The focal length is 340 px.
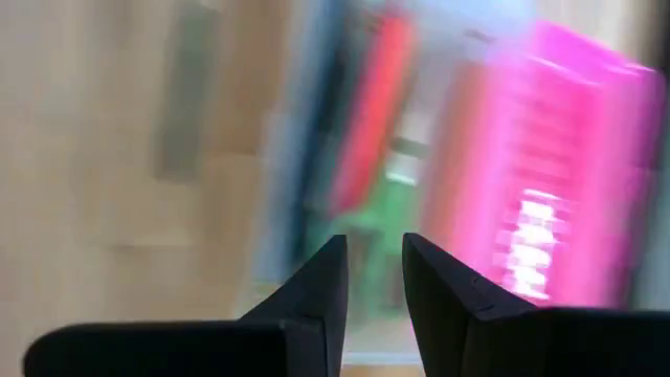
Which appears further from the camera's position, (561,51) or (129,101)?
(561,51)

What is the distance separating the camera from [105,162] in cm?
15.6

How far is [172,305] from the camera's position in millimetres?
173

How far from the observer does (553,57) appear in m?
0.237

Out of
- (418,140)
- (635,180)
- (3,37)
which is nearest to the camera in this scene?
(3,37)

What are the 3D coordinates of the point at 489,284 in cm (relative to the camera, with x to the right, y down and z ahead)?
(3.1, 1.9, 6.9)

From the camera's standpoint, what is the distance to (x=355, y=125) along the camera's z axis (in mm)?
198

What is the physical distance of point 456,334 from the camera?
0.211 ft

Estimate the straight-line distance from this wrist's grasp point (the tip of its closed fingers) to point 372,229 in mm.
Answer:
100

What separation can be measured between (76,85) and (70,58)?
0.012 m

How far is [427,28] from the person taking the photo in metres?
0.209

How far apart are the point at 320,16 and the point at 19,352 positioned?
21.6 cm

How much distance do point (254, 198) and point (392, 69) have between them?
4.28 inches

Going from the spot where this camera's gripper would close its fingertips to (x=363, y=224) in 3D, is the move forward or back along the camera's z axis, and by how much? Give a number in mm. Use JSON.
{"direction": "forward", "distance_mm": 98}

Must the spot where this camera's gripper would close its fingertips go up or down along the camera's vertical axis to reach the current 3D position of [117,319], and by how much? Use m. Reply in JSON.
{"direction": "down", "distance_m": 0.045}

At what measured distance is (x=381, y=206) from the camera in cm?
21.0

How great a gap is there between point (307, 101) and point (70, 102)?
109mm

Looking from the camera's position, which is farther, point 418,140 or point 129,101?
point 418,140

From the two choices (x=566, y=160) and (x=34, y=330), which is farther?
(x=566, y=160)

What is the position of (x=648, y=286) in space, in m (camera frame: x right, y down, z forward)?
(0.278, 0.087, 0.304)

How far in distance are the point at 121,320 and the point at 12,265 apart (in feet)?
0.168

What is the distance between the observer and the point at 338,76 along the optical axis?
0.191 metres

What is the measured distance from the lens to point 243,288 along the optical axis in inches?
7.31

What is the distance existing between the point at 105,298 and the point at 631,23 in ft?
1.393

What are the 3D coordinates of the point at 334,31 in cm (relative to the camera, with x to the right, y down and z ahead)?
(-0.3, -8.6, 18.6)

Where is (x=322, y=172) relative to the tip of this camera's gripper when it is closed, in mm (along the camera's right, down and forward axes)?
(-20, -28, 86)

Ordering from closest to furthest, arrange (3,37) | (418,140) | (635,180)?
(3,37) → (418,140) → (635,180)
